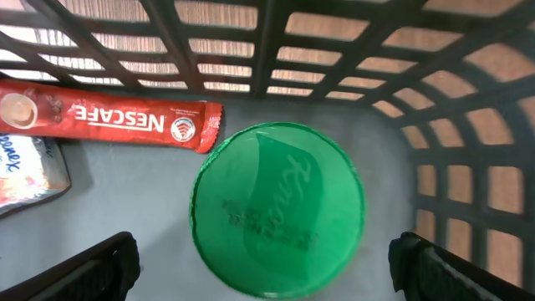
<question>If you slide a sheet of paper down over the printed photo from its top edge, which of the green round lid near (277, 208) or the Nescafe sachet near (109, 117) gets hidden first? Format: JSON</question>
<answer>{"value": "the Nescafe sachet"}</answer>
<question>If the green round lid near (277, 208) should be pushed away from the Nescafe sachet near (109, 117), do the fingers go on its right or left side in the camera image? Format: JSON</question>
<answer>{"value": "left"}</answer>
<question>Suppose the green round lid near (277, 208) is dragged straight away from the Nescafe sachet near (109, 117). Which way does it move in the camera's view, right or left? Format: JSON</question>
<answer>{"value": "right"}</answer>
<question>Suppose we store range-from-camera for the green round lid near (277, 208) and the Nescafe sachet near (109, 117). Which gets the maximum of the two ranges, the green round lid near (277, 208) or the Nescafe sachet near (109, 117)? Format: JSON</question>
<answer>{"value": "the Nescafe sachet"}</answer>
